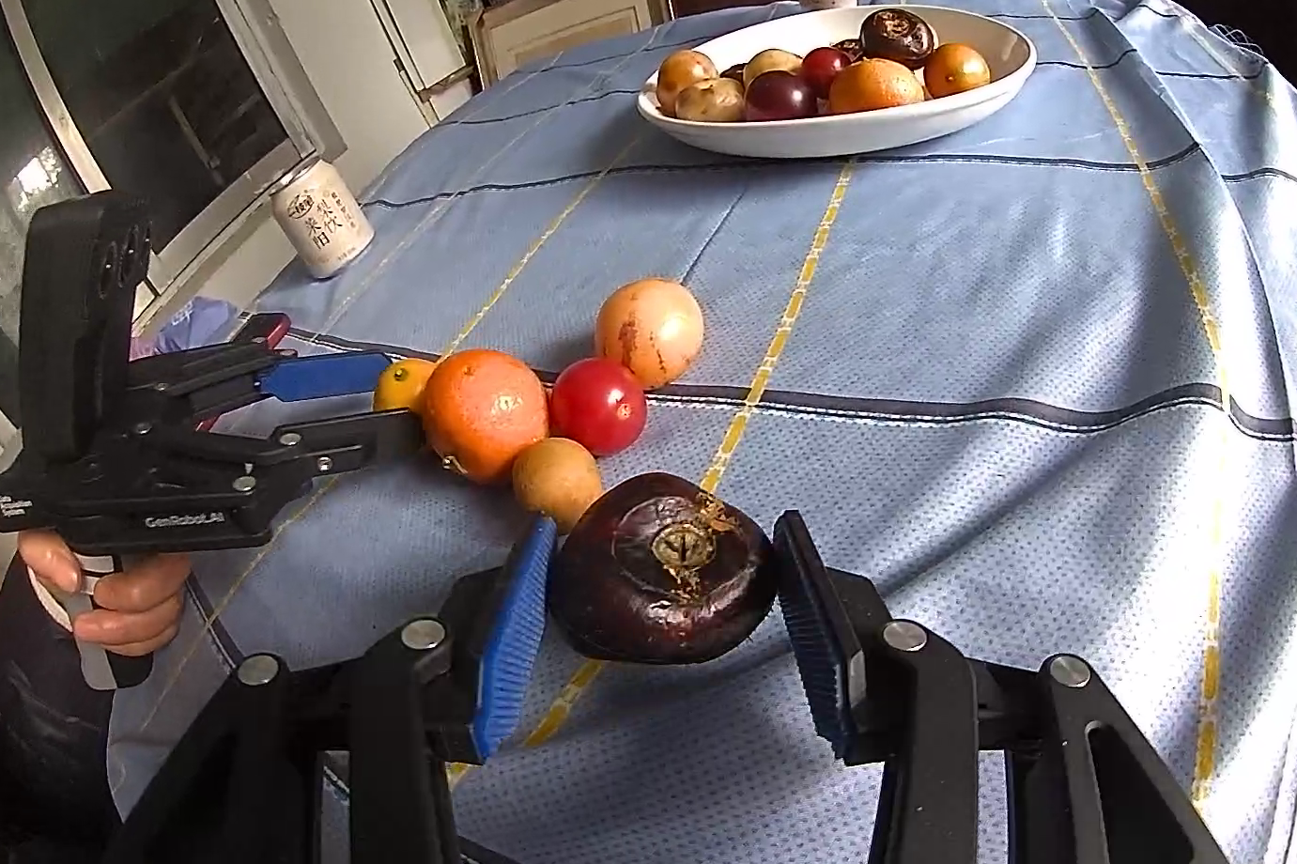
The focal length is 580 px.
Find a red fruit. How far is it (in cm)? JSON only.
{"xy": [597, 406], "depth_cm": 17.5}
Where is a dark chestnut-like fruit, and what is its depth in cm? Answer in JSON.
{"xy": [665, 571], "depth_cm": 10.6}
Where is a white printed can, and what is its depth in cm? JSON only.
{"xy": [316, 211], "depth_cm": 37.8}
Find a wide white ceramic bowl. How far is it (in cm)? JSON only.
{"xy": [1010, 50], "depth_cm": 27.4}
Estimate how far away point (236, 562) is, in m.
0.20
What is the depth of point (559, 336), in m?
0.25
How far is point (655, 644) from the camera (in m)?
0.10
